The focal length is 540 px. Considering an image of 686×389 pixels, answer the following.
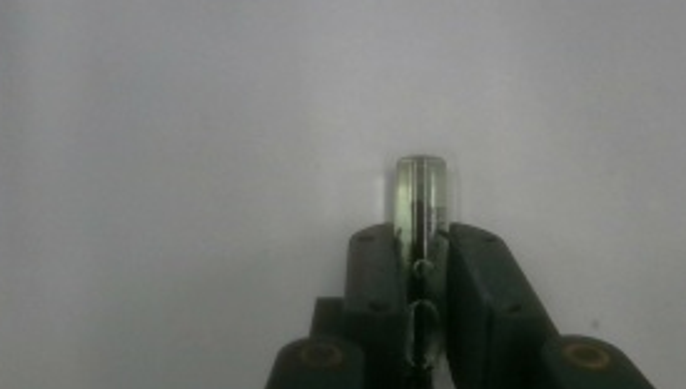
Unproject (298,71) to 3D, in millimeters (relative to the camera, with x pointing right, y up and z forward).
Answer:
(-9, 26, 119)

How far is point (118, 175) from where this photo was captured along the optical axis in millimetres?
118

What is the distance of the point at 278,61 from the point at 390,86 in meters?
0.025

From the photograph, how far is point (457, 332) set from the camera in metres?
0.082

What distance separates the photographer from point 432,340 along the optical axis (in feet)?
0.286

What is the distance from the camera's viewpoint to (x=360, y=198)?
0.114 m

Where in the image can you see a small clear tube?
(422,200)

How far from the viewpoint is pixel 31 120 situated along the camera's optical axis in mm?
121

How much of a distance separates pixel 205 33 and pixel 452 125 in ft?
0.187

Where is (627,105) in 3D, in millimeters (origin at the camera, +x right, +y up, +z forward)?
(61, 19, 114)

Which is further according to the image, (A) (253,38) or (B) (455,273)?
(A) (253,38)

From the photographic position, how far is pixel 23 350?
0.113m

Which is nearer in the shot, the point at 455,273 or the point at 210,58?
the point at 455,273

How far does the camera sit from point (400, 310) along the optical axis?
7.0 centimetres

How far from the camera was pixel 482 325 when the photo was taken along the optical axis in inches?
2.78

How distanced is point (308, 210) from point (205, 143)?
26mm

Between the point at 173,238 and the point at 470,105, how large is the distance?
69 mm
